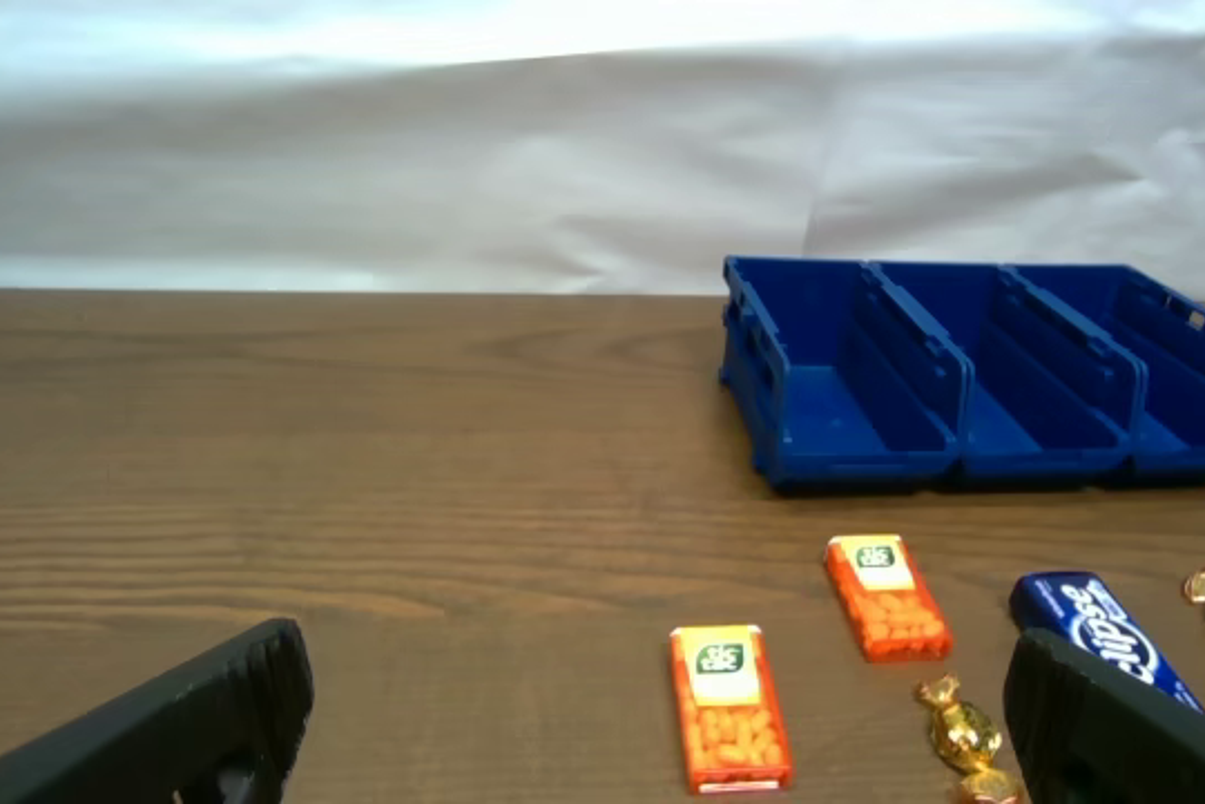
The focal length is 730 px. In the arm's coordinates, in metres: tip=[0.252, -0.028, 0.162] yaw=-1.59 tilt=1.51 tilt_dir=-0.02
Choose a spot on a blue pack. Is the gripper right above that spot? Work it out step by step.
Blue pack: pixel (1063, 601)
Where the gripper would land: below the picture
Gap right in the picture ≈ 0.181 m
Gap up in the picture ≈ 0.171 m
Picture right, in the arm's axes = (cos(yaw), sin(yaw)) = (cos(-1.59), sin(-1.59)) = (-0.019, -1.000)
Picture up, in the arm's axes = (-sin(yaw), cos(yaw)) = (1.000, -0.019)
Move = gap right × picture right + gap up × picture up = 0.181 × (-0.019, -1.000) + 0.171 × (1.000, -0.019) = (0.168, -0.184) m
New position = tip + move = (0.252, -0.028) + (0.168, -0.184) = (0.420, -0.212) m
Distance to move = √(0.168² + (-0.184)²) = 0.249 m
Lined up (within 0.02 m)? 0.249 ≥ 0.02, so no
